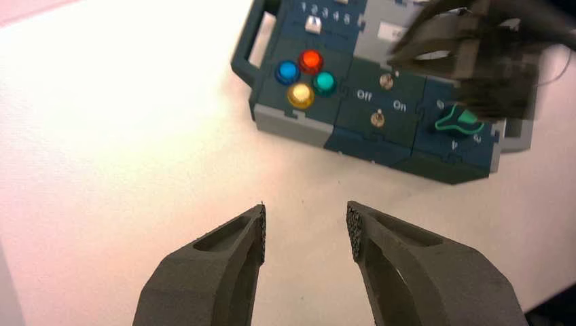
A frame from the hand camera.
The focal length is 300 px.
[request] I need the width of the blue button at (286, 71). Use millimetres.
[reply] About 28mm.
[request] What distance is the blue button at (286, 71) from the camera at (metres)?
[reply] Roughly 0.362m from the viewpoint.
